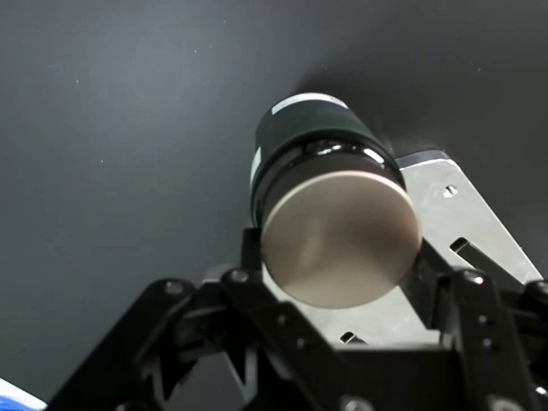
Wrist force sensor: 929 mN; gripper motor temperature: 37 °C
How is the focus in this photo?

Slightly soft

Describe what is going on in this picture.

A black gripper is positioned around a dark bottle with a round, pinkish-beige lid, seen from above. A silver metal plate with slots and a hole lies beneath or beside it, on a plain dark grey surface. A bit of something blue and white shows in the bottom left corner.

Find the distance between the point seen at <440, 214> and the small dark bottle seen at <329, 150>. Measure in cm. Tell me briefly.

That's roughly 15.8 cm.

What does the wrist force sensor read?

929 mN

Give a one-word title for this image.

Gripping

